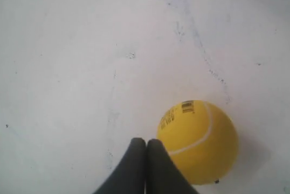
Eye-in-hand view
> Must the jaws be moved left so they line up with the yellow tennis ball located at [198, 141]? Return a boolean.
False
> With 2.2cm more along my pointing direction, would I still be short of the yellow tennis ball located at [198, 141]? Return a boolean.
True
